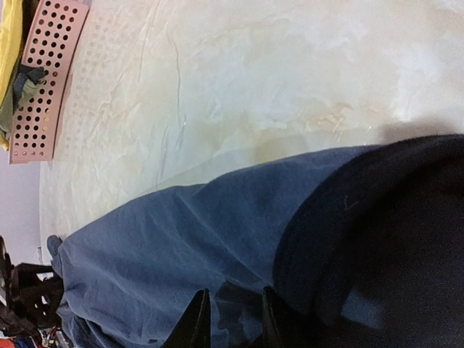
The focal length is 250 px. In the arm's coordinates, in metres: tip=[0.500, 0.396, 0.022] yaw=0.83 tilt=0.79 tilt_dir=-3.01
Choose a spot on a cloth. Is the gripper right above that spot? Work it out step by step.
Cloth: pixel (133, 268)
Going straight down, the gripper lands at: (247, 294)
Error right in the picture ≈ -0.093 m
Error up in the picture ≈ -0.009 m, ignoring height (the point only appears above the landing spot because of the viewpoint)
Picture right, in the arm's axes = (cos(yaw), sin(yaw)) = (cos(0.83), sin(0.83)) = (0.675, 0.738)
Picture up, in the arm's axes = (-sin(yaw), cos(yaw)) = (-0.738, 0.675)
Move = error right × picture right + error up × picture up = -0.093 × (0.675, 0.738) + (-0.009) × (-0.738, 0.675) = (-0.056, -0.075) m
Goal = tip + move = (0.500, 0.396) + (-0.056, -0.075) = (0.444, 0.321) m
Distance to move = √((-0.056)² + (-0.075)²) = 0.094 m
Lined up (within 0.02 m)? 0.094 ≥ 0.02, so no
